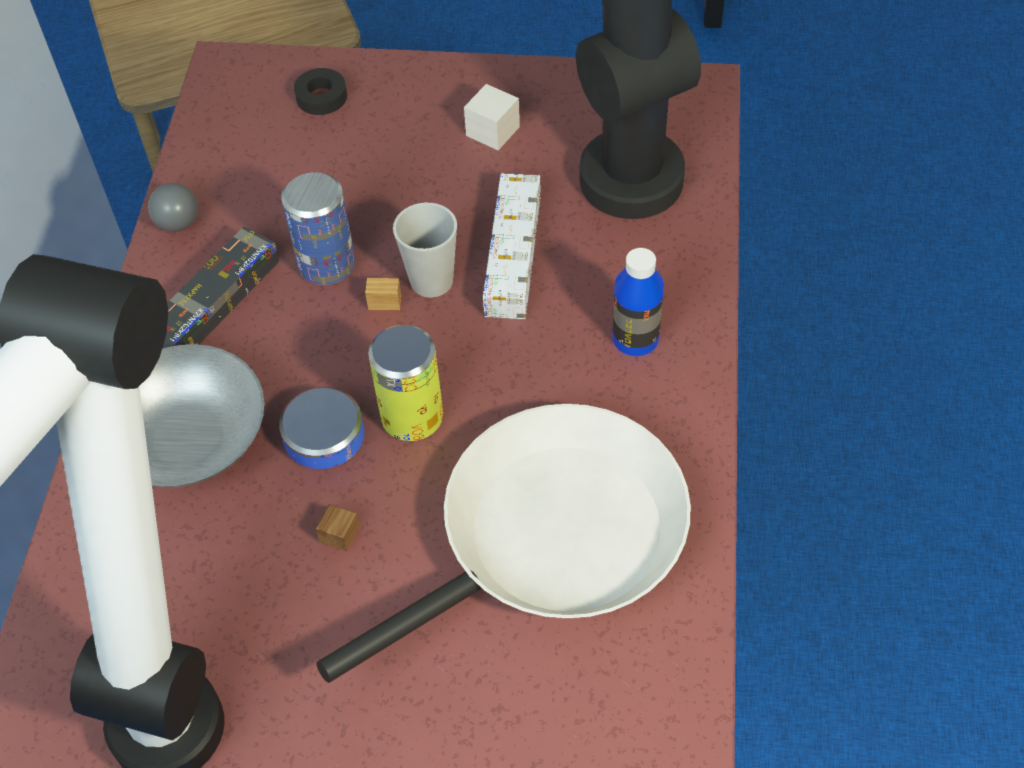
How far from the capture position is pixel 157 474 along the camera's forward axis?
144.6 cm

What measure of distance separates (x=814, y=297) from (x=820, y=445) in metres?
0.339

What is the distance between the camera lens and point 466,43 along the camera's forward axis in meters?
3.160

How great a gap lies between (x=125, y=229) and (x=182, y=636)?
1.685m

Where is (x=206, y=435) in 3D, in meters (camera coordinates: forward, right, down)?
(1.480, -0.322, 0.054)

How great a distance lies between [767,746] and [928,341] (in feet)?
2.862

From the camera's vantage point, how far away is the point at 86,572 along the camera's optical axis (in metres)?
1.101

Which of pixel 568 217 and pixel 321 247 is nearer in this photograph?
pixel 321 247

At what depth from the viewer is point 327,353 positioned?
1.542 m

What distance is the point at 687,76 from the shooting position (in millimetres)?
1504

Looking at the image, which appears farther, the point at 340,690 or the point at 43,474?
the point at 43,474

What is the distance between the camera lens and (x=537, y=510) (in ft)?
4.642

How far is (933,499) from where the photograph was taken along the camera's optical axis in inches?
96.41

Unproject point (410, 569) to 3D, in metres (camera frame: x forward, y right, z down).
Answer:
(1.386, -0.100, 0.183)

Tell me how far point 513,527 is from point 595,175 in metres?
0.459

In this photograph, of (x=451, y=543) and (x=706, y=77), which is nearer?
(x=451, y=543)

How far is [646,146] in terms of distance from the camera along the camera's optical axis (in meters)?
1.577
